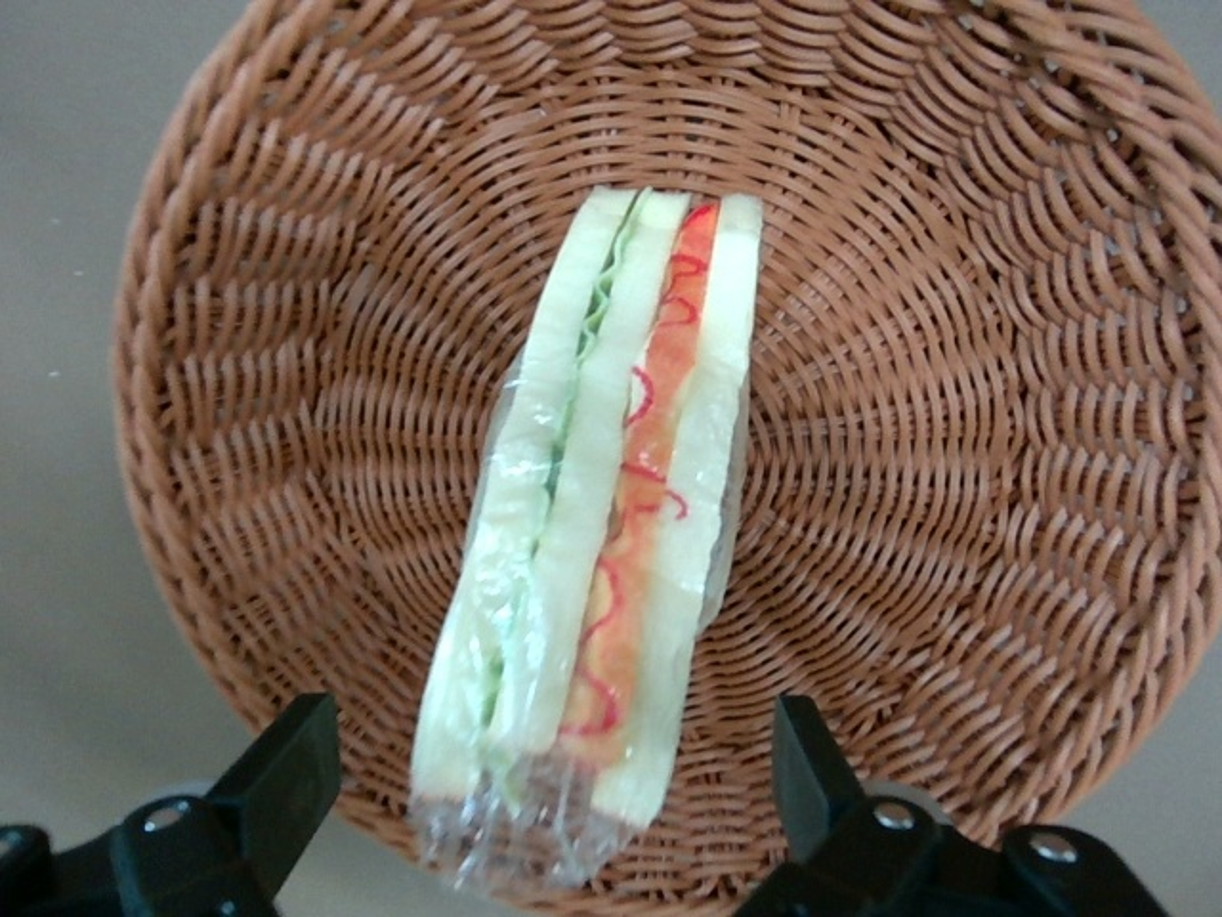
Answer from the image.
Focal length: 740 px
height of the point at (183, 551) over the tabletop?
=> 5.4 centimeters
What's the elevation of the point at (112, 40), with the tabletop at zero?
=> 0.0 centimeters
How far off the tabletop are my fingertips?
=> 9.7 centimeters
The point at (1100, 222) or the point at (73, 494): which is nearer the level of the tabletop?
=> the point at (73, 494)
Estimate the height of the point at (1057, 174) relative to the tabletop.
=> 4.0 centimeters
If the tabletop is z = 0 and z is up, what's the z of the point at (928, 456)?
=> 1.6 centimeters
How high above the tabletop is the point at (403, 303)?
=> 1.7 centimeters
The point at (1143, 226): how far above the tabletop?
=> 5.3 centimeters
